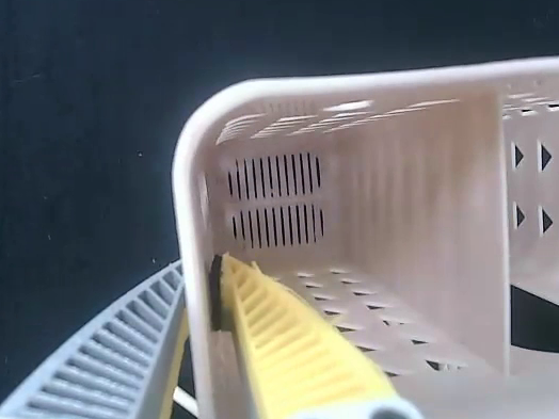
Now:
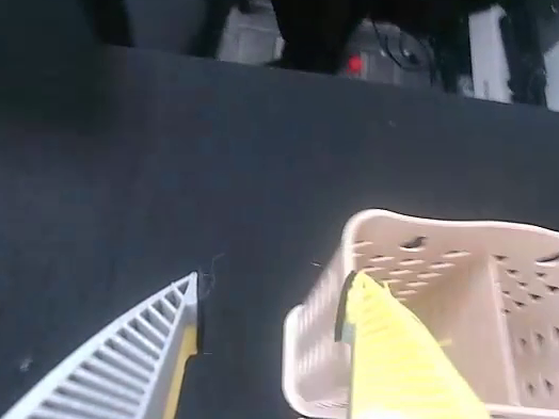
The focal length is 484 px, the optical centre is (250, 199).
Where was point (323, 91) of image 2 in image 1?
out of view
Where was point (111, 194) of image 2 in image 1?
out of view
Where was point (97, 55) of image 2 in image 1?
out of view
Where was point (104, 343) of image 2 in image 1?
on the gripper
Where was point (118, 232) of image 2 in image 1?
[13, 99]
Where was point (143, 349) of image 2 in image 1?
on the gripper
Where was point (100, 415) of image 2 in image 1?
on the gripper
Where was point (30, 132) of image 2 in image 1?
out of view
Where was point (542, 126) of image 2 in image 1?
out of view
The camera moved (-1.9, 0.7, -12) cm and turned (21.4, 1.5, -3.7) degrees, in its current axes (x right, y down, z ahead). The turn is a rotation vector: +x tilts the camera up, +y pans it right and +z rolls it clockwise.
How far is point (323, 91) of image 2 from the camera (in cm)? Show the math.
Same point in image 1: out of view, so can't triangulate
Estimated depth ≈ 39.7 cm
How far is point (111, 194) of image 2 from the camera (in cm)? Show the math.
Same point in image 1: out of view, so can't triangulate
Estimated depth ≈ 34.7 cm
